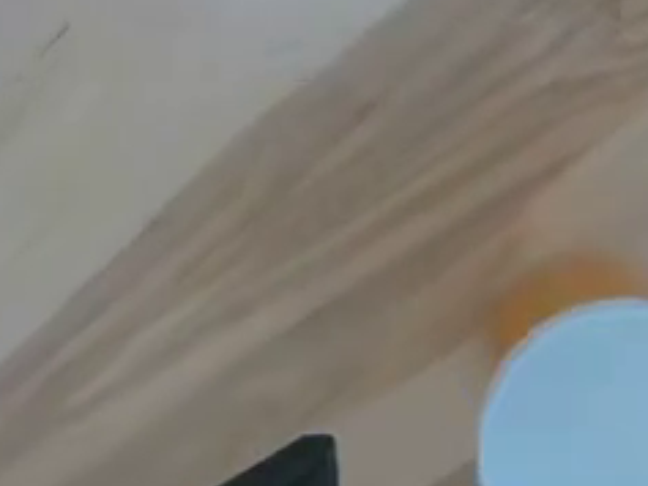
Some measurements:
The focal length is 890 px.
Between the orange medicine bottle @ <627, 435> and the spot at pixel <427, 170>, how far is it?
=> 8cm or so.
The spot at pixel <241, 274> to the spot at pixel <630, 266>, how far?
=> Close to 8cm.
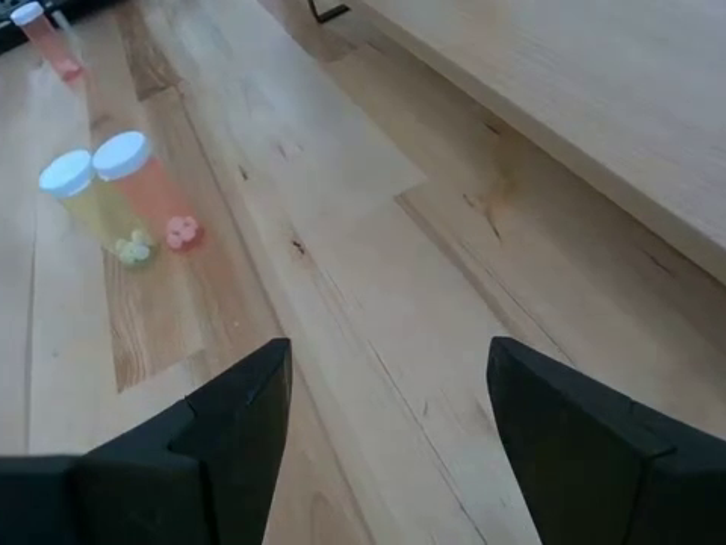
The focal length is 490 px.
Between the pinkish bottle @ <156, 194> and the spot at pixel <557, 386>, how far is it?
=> 21cm or so.
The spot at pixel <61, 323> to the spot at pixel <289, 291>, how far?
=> Close to 13cm.
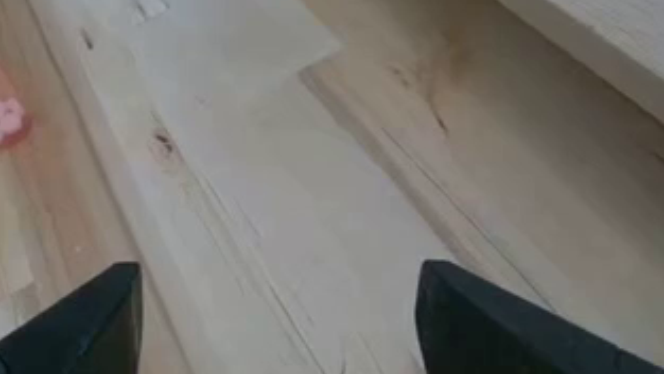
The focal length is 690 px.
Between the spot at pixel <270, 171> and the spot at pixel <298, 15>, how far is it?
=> 8cm or so.
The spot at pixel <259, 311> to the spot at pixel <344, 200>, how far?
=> Close to 4cm.
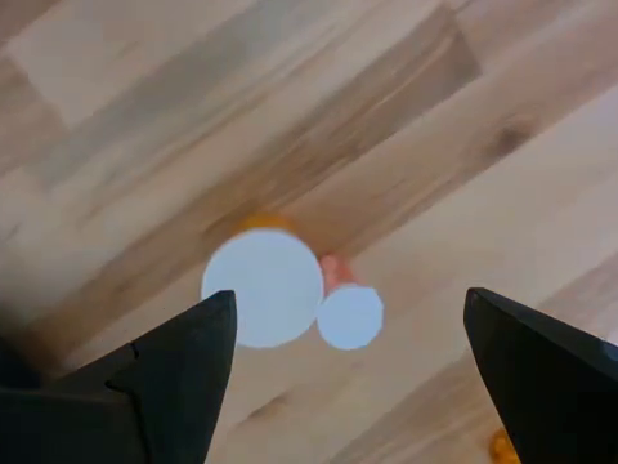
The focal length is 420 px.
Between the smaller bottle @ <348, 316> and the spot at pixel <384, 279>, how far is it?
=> 7cm or so.
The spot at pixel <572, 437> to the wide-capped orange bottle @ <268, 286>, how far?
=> Close to 10cm.
